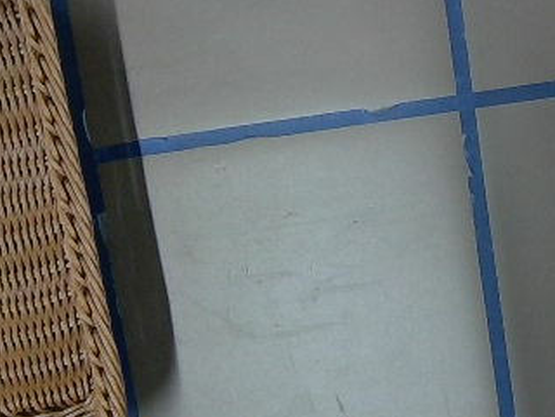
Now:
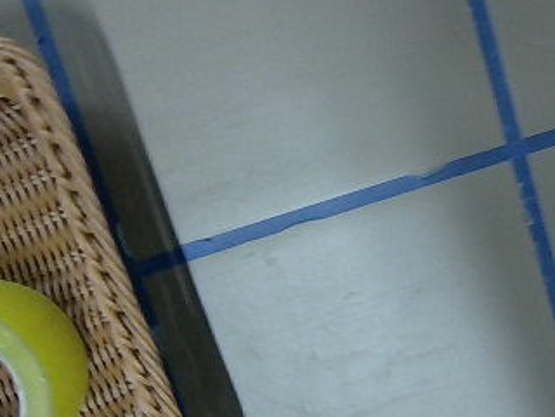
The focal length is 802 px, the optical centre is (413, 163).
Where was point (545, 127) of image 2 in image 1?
[495, 85]
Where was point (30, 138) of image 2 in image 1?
[15, 11]
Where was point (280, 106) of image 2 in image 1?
[252, 24]
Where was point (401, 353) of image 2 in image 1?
[328, 281]
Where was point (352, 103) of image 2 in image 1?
[320, 32]
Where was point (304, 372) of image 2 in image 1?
[233, 283]
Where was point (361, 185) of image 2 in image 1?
[316, 111]
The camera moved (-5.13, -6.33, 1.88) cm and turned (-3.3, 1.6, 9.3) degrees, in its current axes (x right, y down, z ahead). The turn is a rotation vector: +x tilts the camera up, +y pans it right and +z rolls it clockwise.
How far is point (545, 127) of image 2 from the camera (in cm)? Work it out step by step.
Match in image 1: (495, 85)
Lens distortion: small
Without the rotation = (495, 85) rotated by (3.3, -1.6, -9.3) degrees = (456, 28)
Parallax in y = 28 - 127 = -99 px
Pixels from centre = 28 - 163 = -135 px
Depth = (focal length · move down - pixels from centre · move ahead) / parallax = (802 · (-6.33) - (-135) · 1.88) / (-99) = (-5076.66 - (-253.8)) / (-99) = -4822.86 / (-99) = 48.7 cm
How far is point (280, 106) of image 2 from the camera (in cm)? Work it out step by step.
Match in image 1: (252, 24)
Lens distortion: small
Without the rotation = (252, 24) rotated by (3.3, -1.6, -9.3) degrees = (202, 5)
Parallax in y = 5 - 106 = -101 px
Pixels from centre = 5 - 163 = -158 px
Depth = (focal length · move down - pixels from centre · move ahead) / parallax = (802 · (-6.33) - (-158) · 1.88) / (-101) = (-5076.66 - (-297.04)) / (-101) = -4779.62 / (-101) = 47.3 cm
